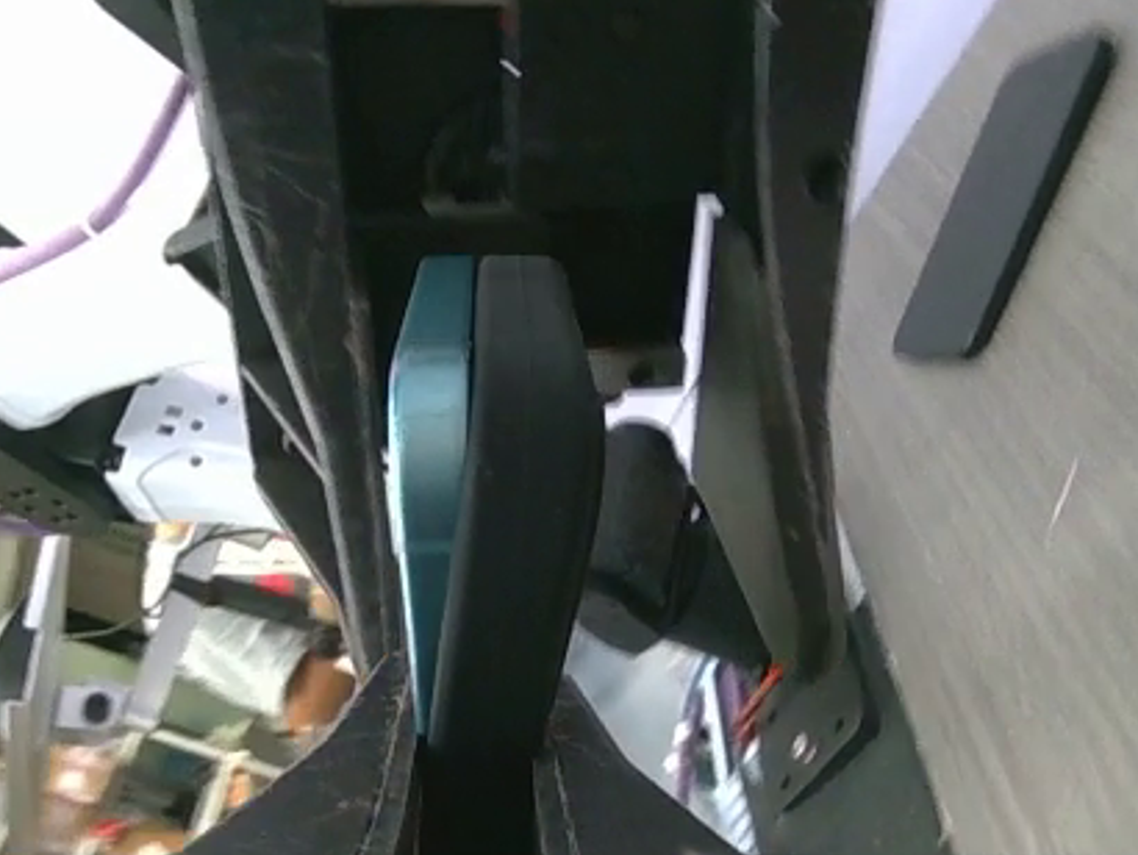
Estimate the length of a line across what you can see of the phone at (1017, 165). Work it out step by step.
Physical span ~ 14.7 cm
Edge pixels: (931, 359), (1074, 37)
Apparent span = sqrt((1074 - 931)**2 + (359 - 37)**2) = 352 px
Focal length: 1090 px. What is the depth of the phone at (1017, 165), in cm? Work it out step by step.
Distance = focal length * physical span / apparent span = 1090 * 14.7 / 352 = 45.5 cm
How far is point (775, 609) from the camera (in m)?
0.177
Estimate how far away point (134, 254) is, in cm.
37.5
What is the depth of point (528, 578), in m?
0.108
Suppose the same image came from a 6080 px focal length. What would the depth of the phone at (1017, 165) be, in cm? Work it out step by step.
Distance = focal length * physical span / apparent span = 6080 * 14.7 / 352 = 253.9 cm
